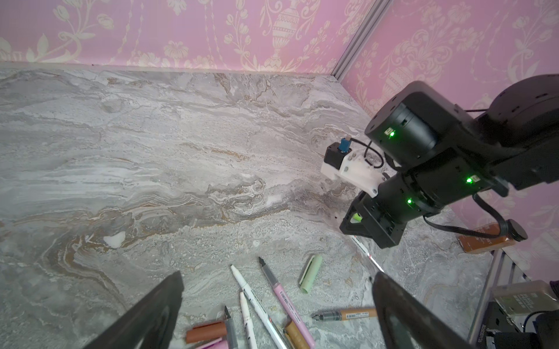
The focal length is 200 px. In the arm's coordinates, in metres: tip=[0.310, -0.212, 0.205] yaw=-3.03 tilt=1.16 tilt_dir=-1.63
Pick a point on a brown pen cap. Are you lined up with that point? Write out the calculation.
Brown pen cap: pixel (210, 331)
Going straight down, the gripper lands at: (215, 316)
Error right in the picture ~ -0.004 m
Error up in the picture ~ -0.014 m
Picture right, in the arm's axes = (cos(yaw), sin(yaw)) = (cos(-3.03), sin(-3.03)) = (-0.994, -0.111)
Picture up, in the arm's axes = (-sin(yaw), cos(yaw)) = (0.111, -0.994)
Move = error right * picture right + error up * picture up = -0.004 * (-0.994, -0.111) + (-0.014) * (0.111, -0.994) = (0.002, 0.014) m
Goal = tip + move = (0.310, -0.212) + (0.002, 0.014) = (0.312, -0.198) m
Length of the move = sqrt(0.002**2 + 0.014**2) = 0.014 m
Lined up (within 0.02 m)? 0.014 < 0.02, so yes
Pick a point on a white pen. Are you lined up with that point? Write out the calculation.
White pen: pixel (266, 320)
Going straight down, the gripper lands at: (215, 316)
Error right in the picture ~ 0.062 m
Error up in the picture ~ -0.003 m
Picture right, in the arm's axes = (cos(yaw), sin(yaw)) = (cos(-3.03), sin(-3.03)) = (-0.994, -0.111)
Picture up, in the arm's axes = (-sin(yaw), cos(yaw)) = (0.111, -0.994)
Move = error right * picture right + error up * picture up = 0.062 * (-0.994, -0.111) + (-0.003) * (0.111, -0.994) = (-0.062, -0.004) m
Goal = tip + move = (0.310, -0.212) + (-0.062, -0.004) = (0.248, -0.216) m
Length of the move = sqrt((-0.062)**2 + (-0.004)**2) = 0.062 m
Lined up (within 0.02 m)? 0.062 >= 0.02, so no
